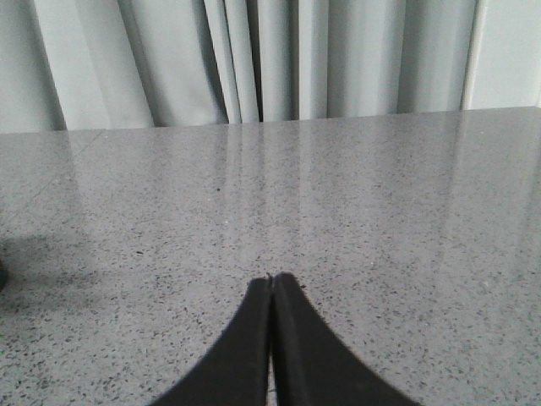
- Is the surface at (404, 171) more in the foreground than the surface at (18, 140)?
- yes
- I need the actual distance from the surface at (71, 86) to the surface at (404, 171), not the on-screen one.
- 19.2 in
- Verify: the surface at (330, 245) has smaller depth from the camera than the surface at (237, 102).
- yes
- How far is the surface at (18, 140) located from the surface at (237, 102)?
- 12.5 in
- From the camera, how far is the surface at (71, 86)?
- 24.2 in
- Quick one: depth of the surface at (154, 134)?
- 23.4 in
- What's the depth of the surface at (505, 17) in this frame?
- 24.3 in
